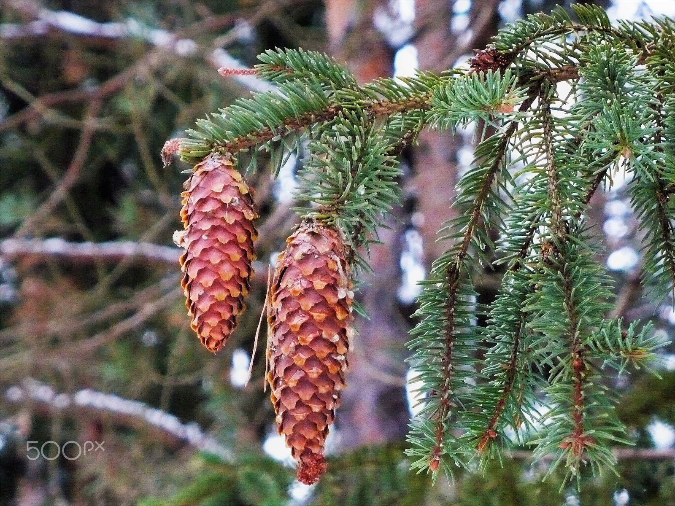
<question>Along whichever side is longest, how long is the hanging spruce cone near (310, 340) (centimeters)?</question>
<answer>Roughly 11.8 cm.</answer>
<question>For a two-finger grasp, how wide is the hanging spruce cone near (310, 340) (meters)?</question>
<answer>Roughly 0.035 m.</answer>
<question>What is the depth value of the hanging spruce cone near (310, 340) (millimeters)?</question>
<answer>Roughly 442 mm.</answer>
